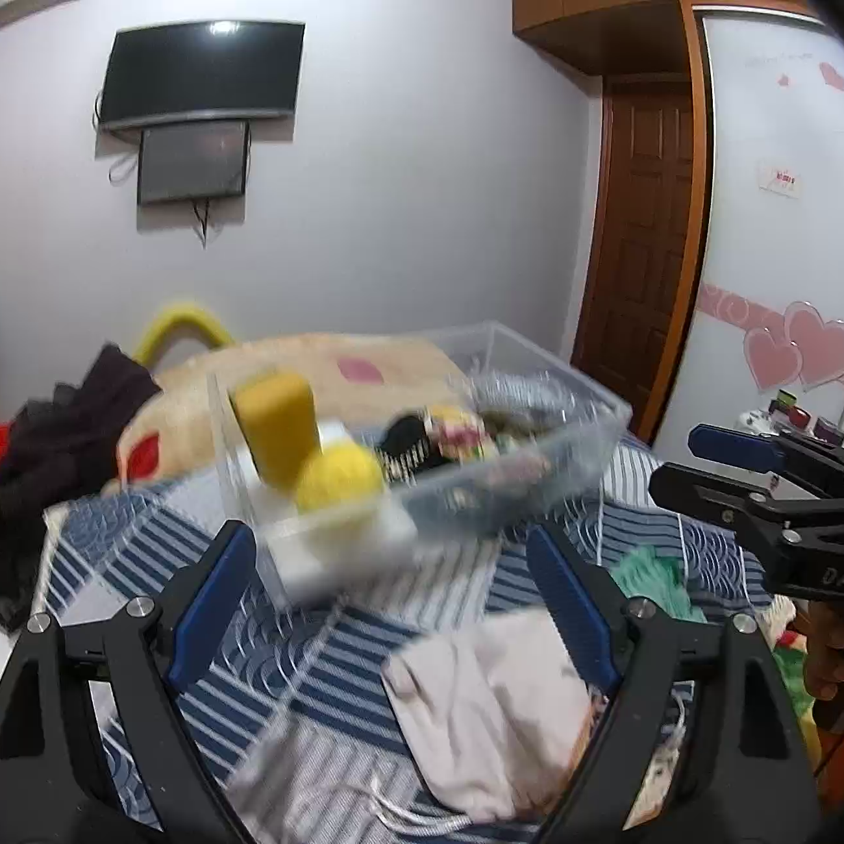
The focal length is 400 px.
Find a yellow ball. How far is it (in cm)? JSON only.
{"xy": [340, 481], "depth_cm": 17.7}
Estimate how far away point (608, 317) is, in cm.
195.6
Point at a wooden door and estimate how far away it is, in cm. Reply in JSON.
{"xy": [639, 247], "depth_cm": 166.4}
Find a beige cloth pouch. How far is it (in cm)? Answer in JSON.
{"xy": [489, 702], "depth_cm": 13.3}
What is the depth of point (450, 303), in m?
1.843
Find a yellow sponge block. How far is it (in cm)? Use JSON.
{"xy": [278, 429], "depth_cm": 19.1}
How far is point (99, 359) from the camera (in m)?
0.671
